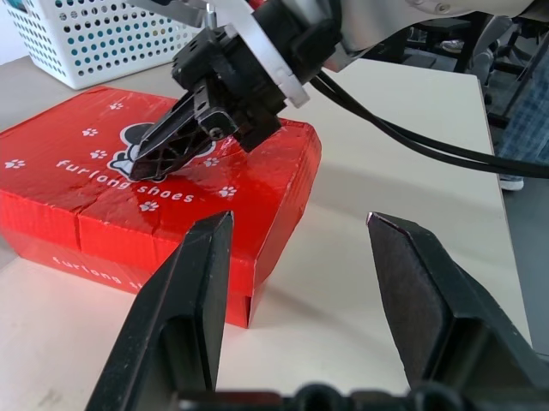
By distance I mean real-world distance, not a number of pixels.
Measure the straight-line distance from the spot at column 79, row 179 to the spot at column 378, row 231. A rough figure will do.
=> 19 cm.
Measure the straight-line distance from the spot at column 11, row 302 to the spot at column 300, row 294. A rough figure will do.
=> 20 cm.
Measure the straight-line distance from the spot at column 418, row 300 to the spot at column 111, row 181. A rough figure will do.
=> 20 cm.
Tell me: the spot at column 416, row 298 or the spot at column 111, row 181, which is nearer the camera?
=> The spot at column 416, row 298.
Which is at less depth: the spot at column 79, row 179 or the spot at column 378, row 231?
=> The spot at column 378, row 231.
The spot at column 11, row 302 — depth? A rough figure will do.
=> 23 cm.
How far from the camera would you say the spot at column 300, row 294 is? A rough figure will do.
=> 24 cm.
